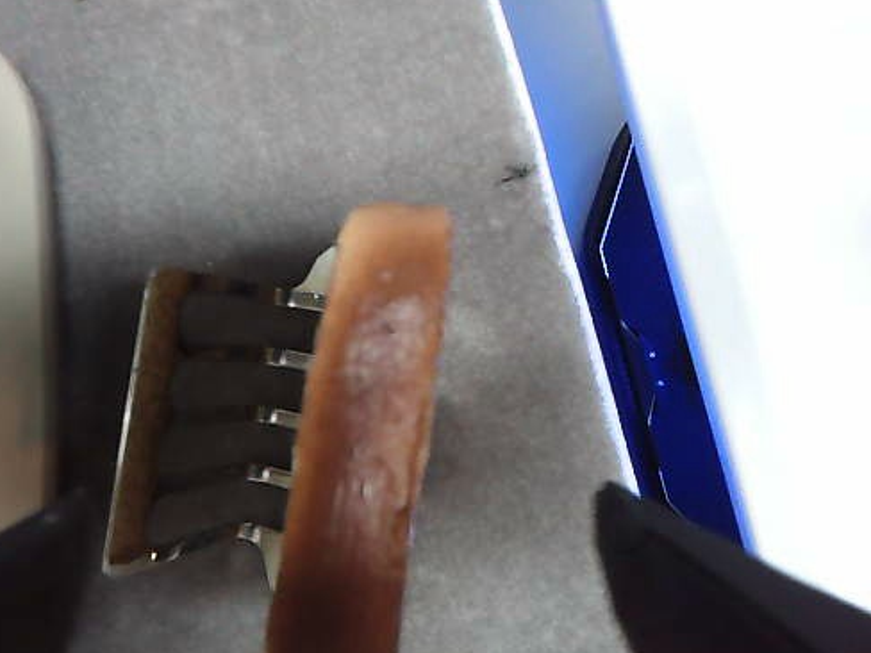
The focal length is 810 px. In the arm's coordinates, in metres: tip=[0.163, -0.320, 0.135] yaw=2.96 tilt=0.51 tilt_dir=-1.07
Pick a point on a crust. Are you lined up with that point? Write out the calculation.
Crust: pixel (357, 491)
Where the gripper would land: (350, 543)
Offset right in the picture ≈ 0.007 m
Offset up in the picture ≈ 0.010 m
Picture right, in the arm's axes = (cos(yaw), sin(yaw)) = (cos(2.96), sin(2.96)) = (-0.984, 0.181)
Picture up, in the arm's axes = (-sin(yaw), cos(yaw)) = (-0.181, -0.984)
Move = offset right * picture right + offset up * picture up = 0.007 * (-0.984, 0.181) + 0.010 * (-0.181, -0.984) = (-0.009, -0.009) m
New position = tip + move = (0.163, -0.320) + (-0.009, -0.009) = (0.154, -0.329) m
Length of the move = sqrt((-0.009)^2 + (-0.009)^2) = 0.013 m
Lined up (within 0.02 m)? 0.013 < 0.02, so yes
